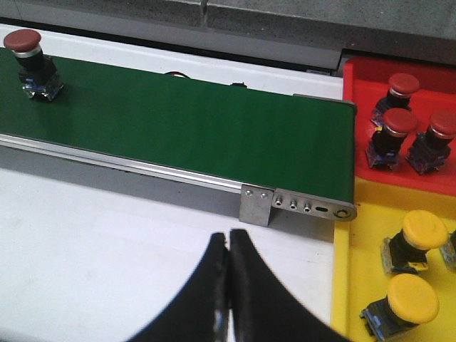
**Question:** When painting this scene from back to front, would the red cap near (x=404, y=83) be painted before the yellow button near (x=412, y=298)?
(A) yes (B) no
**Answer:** (A) yes

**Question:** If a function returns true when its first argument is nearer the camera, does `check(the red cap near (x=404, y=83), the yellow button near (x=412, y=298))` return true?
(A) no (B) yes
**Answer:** (A) no

